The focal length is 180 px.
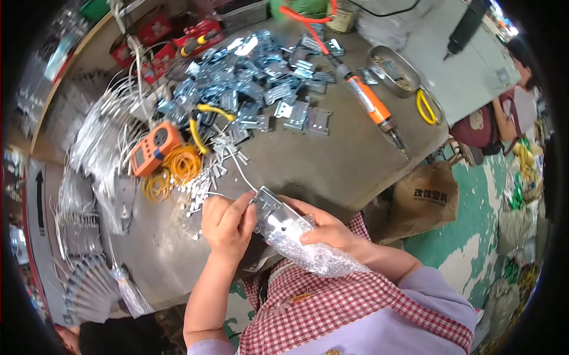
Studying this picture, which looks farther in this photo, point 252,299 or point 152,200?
point 252,299

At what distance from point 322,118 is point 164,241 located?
1.416 ft

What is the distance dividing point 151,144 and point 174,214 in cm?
15.9

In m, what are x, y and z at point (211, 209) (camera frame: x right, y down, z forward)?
(-0.094, 0.042, 0.230)

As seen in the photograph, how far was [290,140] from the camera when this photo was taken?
0.351 m

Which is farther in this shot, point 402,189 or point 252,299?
point 402,189

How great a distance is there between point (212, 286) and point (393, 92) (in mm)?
554

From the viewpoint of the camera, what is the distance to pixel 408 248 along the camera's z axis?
98.3cm

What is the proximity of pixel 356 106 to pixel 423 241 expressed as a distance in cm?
124.5

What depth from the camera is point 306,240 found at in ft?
0.802

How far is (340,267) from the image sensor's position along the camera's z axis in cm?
23.5

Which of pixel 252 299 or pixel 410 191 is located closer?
pixel 252 299

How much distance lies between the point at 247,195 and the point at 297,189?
5.07 inches

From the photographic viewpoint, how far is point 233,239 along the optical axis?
219 mm

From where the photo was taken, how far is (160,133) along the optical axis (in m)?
0.302

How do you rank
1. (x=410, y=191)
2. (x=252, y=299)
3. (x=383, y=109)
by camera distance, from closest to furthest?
(x=383, y=109) < (x=252, y=299) < (x=410, y=191)

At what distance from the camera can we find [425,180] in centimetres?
88.3

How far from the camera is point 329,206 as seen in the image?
330 millimetres

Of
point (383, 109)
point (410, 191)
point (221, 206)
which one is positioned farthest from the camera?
point (410, 191)

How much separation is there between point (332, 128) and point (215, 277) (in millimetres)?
345

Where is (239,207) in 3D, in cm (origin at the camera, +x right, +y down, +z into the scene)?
(-5.1, 3.8, 21.9)

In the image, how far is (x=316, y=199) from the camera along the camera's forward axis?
334 mm

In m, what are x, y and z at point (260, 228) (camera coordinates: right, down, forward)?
(-0.029, 0.075, 0.259)
